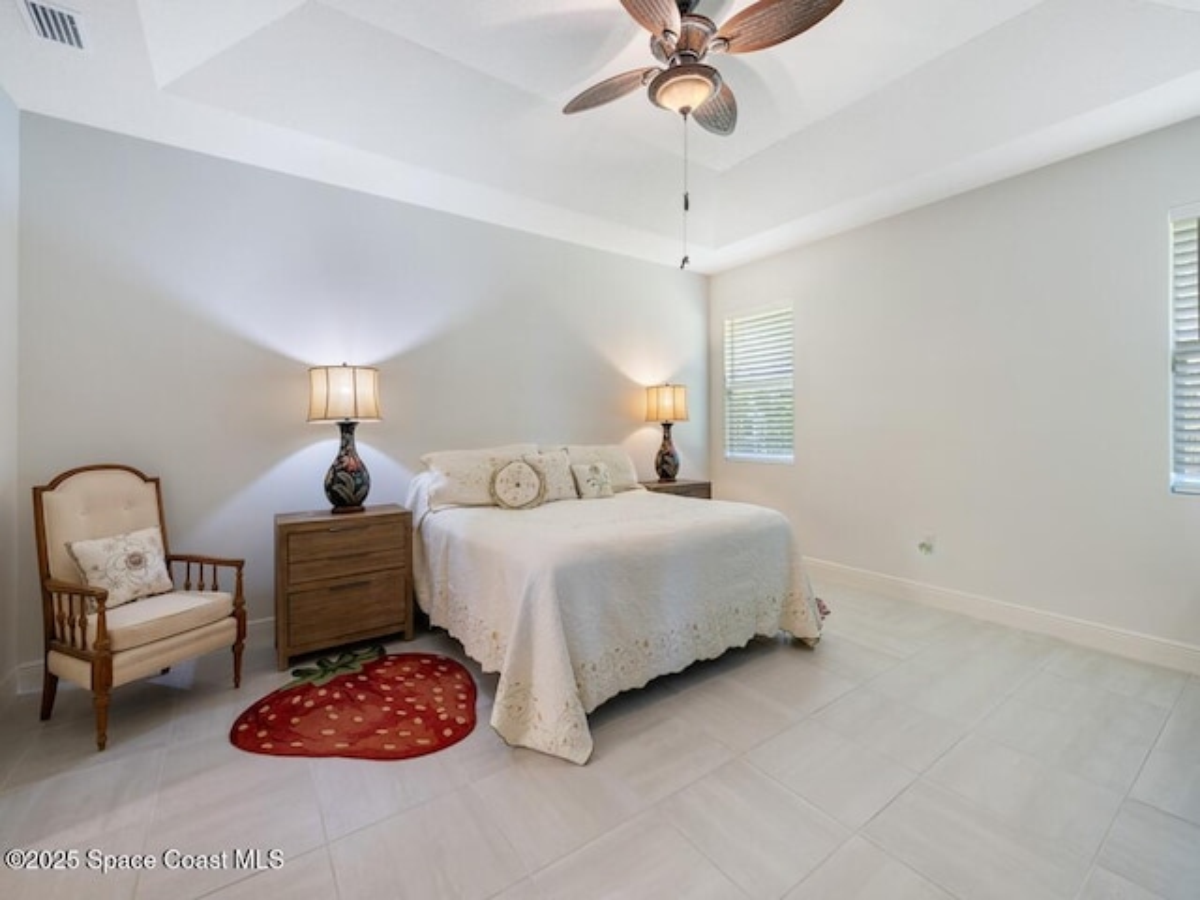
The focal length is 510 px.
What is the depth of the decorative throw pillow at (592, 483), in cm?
350.6
